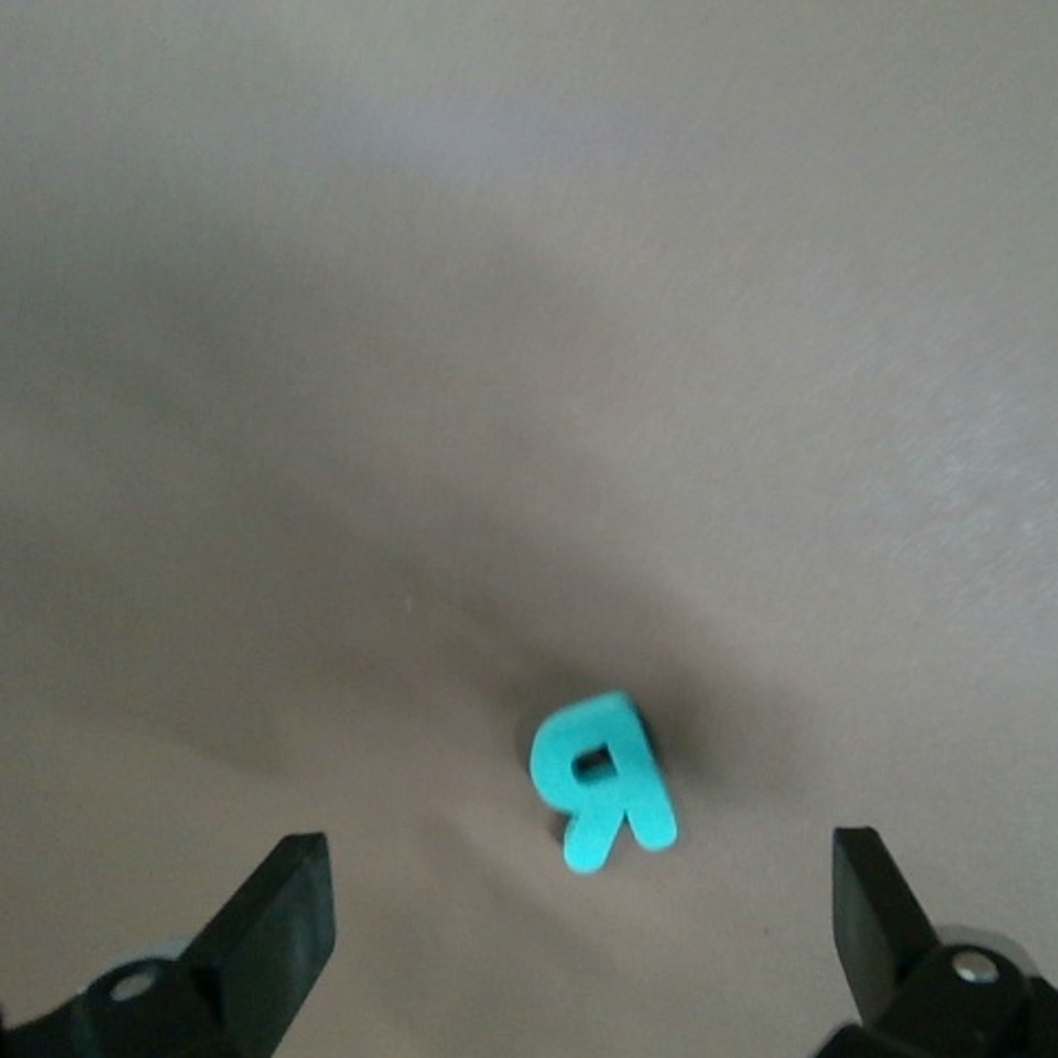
How far off is the teal letter located at 602,785 from whoever took this picture? Give it in centimeters. 17.8
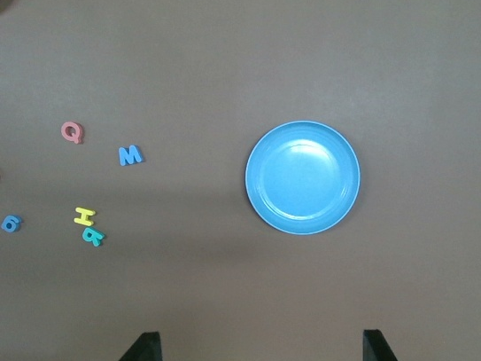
How far off is the blue plate located at 303,177 from whoever took this picture? Give it in centimeters. 60.6
